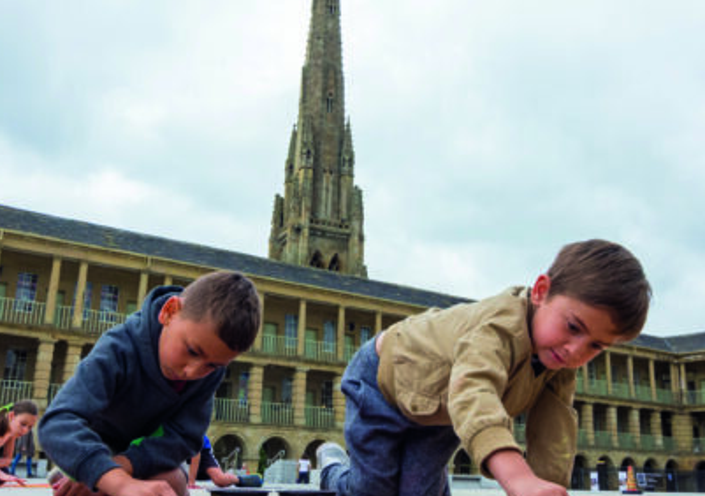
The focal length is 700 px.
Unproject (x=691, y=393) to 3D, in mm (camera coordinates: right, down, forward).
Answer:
(19944, 8518, 39337)

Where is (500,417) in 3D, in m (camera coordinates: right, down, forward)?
(0.48, 0.55, 2.20)

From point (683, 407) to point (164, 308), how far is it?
41.9 meters

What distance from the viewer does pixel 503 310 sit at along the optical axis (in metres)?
2.57

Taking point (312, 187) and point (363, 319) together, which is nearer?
point (363, 319)

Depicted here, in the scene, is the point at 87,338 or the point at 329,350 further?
the point at 329,350

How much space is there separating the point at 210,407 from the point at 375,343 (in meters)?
0.91

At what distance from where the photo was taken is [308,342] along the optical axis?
30942 mm

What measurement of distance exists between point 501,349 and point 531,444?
90 centimetres

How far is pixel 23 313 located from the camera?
25599mm

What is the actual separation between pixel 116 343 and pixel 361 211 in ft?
177

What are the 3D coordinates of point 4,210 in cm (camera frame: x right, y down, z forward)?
(-1289, -135, 2742)

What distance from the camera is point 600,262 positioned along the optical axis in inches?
90.8

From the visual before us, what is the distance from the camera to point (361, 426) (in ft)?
11.7

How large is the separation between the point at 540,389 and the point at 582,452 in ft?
113

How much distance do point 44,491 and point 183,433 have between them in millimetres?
4485

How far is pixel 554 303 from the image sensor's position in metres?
2.43

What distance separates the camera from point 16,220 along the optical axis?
88.3 feet

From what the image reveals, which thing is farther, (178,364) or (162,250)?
(162,250)

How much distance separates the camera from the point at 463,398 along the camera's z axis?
2296 mm

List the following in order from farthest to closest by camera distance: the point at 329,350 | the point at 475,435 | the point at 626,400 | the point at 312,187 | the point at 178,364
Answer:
the point at 312,187 > the point at 626,400 > the point at 329,350 > the point at 178,364 > the point at 475,435

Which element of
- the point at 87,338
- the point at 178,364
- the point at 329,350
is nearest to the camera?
the point at 178,364

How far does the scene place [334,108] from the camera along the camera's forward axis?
204 feet
